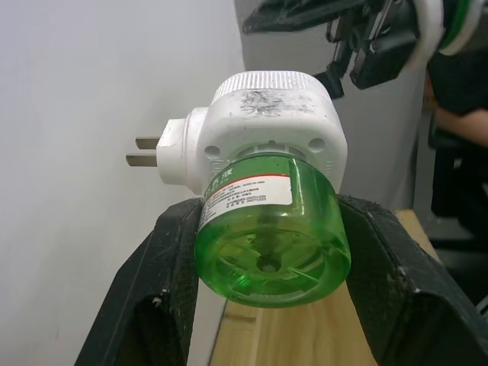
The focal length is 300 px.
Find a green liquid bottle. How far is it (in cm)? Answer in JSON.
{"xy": [271, 248], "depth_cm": 7.5}
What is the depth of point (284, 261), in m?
0.078
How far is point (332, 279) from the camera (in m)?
0.080
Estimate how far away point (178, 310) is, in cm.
6.4
